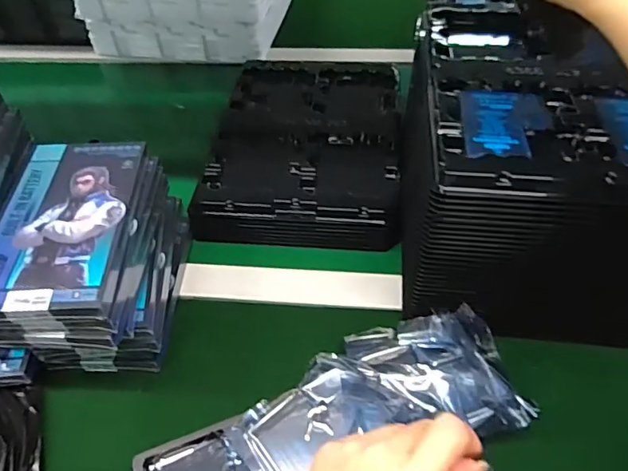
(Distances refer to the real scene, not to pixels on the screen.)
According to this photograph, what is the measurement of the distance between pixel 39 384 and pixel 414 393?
1.013ft

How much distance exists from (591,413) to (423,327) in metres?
0.145

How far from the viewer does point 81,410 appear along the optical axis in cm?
39.7

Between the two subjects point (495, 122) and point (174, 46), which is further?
point (174, 46)

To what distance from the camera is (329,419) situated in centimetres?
36.5

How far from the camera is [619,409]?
0.397 meters

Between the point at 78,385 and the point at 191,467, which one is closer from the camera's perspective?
the point at 191,467

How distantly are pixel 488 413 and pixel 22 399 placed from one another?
369mm

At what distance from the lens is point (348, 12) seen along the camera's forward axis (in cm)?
103.6

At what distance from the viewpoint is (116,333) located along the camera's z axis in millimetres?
339

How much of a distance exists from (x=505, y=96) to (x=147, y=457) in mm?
397

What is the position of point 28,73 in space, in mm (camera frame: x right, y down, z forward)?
(-464, -262, 794)

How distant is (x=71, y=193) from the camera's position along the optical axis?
379mm

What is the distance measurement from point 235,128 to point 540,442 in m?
0.440

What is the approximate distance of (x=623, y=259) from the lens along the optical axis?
1.312ft

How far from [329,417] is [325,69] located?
18.50 inches

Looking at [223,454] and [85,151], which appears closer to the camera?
[223,454]

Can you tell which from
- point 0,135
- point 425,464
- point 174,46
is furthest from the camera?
point 174,46

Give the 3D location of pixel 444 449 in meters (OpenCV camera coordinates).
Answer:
(0.068, 0.111, 0.258)

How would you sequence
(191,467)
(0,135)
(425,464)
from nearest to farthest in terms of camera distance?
(425,464) → (191,467) → (0,135)

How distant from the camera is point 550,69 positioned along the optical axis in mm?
417

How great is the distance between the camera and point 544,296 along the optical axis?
44.0 centimetres

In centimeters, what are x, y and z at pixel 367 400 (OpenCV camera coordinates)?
(4.0, 12.4, 37.3)
